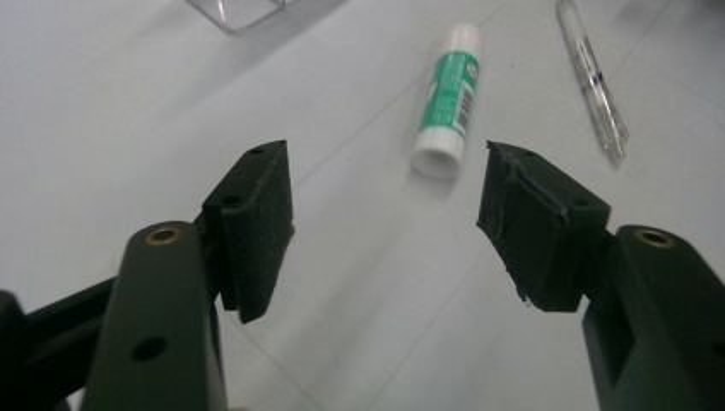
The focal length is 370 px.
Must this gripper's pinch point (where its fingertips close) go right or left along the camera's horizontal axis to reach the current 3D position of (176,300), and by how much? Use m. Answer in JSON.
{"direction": "left", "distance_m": 0.035}

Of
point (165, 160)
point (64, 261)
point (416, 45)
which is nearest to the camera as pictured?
point (64, 261)

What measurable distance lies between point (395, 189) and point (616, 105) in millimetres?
161

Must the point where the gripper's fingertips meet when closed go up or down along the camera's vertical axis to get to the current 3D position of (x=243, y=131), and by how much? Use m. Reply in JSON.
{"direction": "up", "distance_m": 0.036}

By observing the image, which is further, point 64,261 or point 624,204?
point 624,204

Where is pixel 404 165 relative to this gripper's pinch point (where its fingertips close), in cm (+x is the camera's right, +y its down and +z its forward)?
(1.8, -1.7, 9.4)

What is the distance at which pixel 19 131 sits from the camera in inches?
7.32

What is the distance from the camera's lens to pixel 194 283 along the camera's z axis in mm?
65

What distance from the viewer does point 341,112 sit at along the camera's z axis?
0.213 m

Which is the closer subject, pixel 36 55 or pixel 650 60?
pixel 36 55

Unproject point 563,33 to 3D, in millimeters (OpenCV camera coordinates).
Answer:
(144, -124, 264)

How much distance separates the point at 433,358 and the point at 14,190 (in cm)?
20.7

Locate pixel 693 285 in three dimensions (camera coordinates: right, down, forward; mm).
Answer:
(56, 13, 62)

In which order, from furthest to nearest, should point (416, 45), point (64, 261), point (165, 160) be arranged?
point (416, 45) → point (165, 160) → point (64, 261)

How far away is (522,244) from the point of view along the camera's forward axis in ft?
0.304

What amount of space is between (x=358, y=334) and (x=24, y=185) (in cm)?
17.1

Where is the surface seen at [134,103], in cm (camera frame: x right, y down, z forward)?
(-12.5, -5.6, 20.1)

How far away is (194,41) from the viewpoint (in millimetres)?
224

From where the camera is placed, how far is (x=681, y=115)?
23.9 cm

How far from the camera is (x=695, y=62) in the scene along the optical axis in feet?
0.868

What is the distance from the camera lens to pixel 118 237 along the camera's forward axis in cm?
16.8

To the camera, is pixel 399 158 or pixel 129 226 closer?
pixel 129 226

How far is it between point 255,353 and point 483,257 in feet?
0.372

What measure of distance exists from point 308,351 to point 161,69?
17.7cm

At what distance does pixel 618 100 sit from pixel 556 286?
0.711 feet

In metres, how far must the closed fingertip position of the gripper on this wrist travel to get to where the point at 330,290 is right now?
0.076

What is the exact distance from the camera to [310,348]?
156 millimetres
